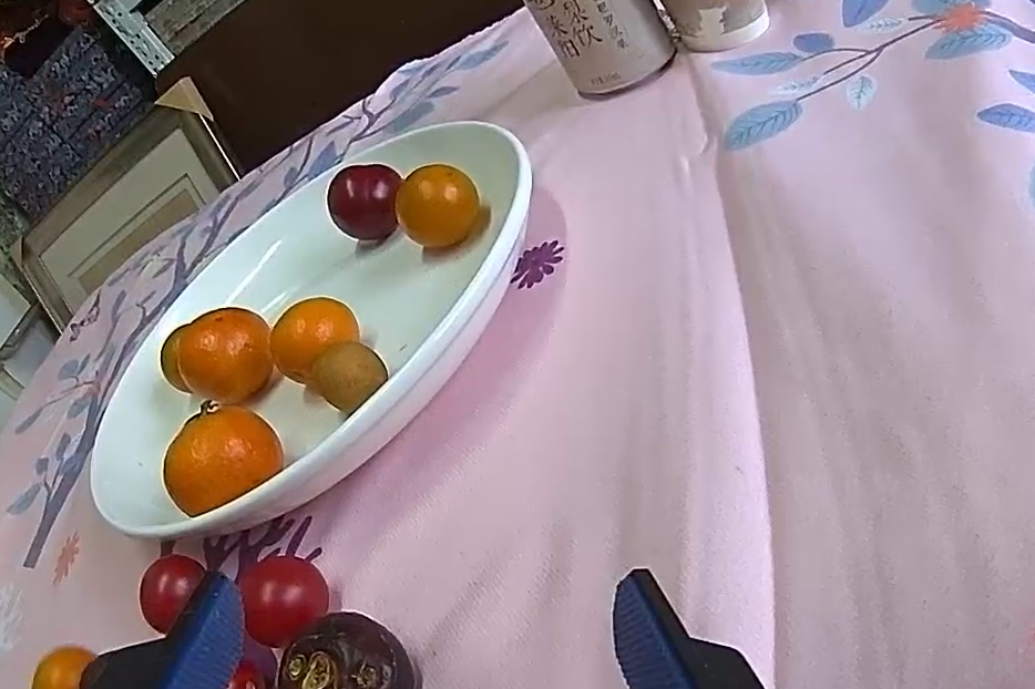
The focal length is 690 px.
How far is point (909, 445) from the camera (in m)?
0.132
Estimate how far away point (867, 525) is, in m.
0.130
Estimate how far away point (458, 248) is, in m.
0.301
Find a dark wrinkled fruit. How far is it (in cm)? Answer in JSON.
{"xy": [349, 679], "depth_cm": 16.8}
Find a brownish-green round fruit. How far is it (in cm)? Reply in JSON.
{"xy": [349, 369], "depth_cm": 24.5}
